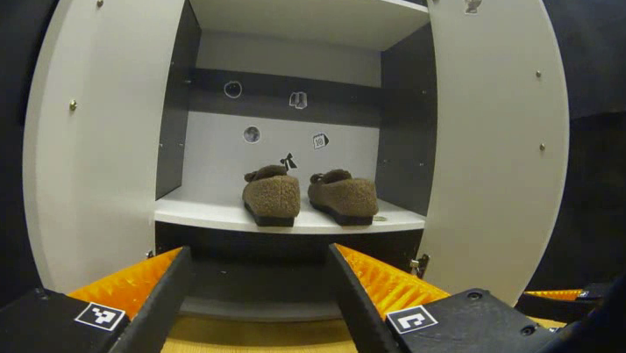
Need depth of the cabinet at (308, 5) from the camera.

0.467 m.

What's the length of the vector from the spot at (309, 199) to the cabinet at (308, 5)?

0.451 m.

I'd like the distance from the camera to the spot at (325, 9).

0.478 m.

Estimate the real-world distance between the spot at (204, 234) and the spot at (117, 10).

0.589 m.

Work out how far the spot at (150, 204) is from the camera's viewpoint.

0.373 m.

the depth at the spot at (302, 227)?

0.435 m.

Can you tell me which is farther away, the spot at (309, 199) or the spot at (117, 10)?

The spot at (309, 199).

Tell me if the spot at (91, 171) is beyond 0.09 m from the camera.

Yes.

